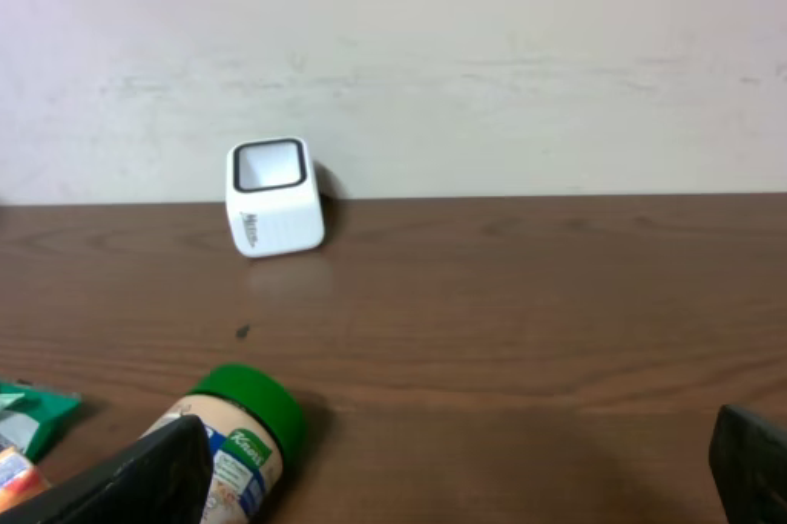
what depth is the green package at (x=23, y=426) at
Reply in plain English.
About 30 cm.
Is the green package at (x=23, y=426) sitting left or right of the fingertips? Reply in plain English.
Going by the photo, left.
